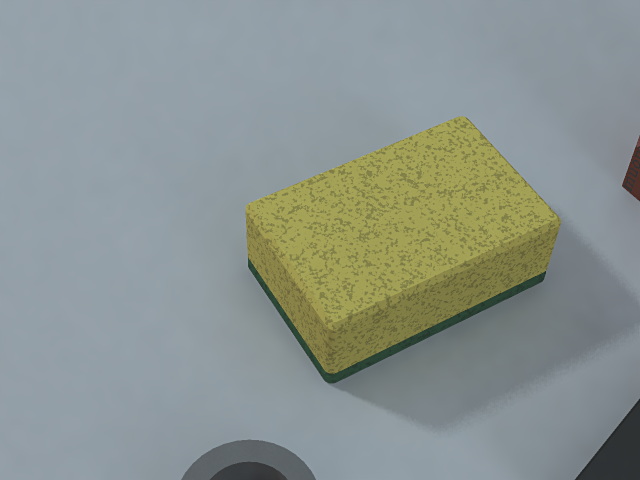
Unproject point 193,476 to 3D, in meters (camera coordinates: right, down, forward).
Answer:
(-0.042, 0.078, 0.361)

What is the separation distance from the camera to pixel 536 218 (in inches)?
16.15

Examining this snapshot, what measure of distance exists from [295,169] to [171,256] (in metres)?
0.07

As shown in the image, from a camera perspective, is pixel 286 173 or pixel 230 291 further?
pixel 286 173

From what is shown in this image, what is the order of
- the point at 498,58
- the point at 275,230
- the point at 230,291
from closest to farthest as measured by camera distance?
the point at 275,230 → the point at 230,291 → the point at 498,58

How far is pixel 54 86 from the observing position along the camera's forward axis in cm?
50.4

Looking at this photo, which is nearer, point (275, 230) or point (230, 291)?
point (275, 230)

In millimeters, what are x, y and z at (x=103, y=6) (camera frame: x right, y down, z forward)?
(-107, -116, 541)

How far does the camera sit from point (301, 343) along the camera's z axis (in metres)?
0.41

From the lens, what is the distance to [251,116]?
0.49 metres

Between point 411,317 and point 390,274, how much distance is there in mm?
20

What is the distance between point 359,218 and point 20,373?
0.456 ft

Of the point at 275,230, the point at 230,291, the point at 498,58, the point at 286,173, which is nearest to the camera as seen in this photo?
the point at 275,230

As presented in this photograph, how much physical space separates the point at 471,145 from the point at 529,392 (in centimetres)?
10.0

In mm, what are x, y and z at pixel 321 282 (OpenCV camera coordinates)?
(1, 15, 389)

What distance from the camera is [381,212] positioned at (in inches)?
16.16

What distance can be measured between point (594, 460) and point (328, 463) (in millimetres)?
92

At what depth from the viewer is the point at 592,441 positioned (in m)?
0.39

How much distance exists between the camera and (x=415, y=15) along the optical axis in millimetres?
542

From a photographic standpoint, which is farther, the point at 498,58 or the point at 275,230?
the point at 498,58

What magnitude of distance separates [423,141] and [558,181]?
75mm

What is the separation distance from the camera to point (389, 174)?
0.42 meters

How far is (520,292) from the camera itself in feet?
1.43
